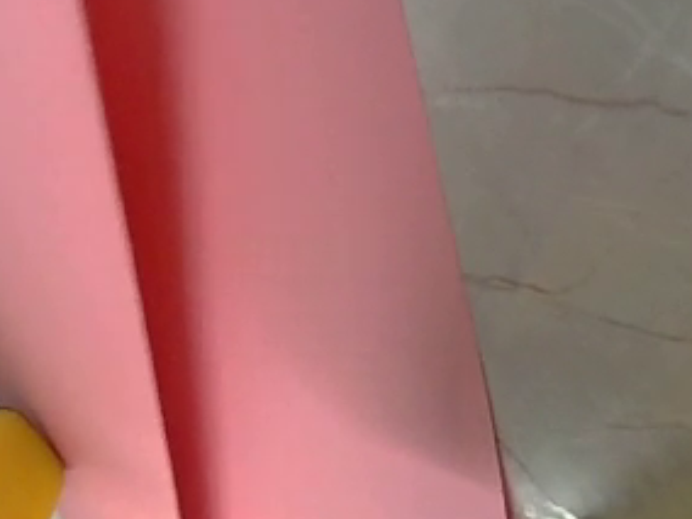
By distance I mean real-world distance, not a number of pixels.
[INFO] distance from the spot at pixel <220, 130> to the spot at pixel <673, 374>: 49 mm.
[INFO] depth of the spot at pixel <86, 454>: 145 mm.
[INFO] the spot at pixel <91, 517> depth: 156 mm.
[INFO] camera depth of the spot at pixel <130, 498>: 144 mm.
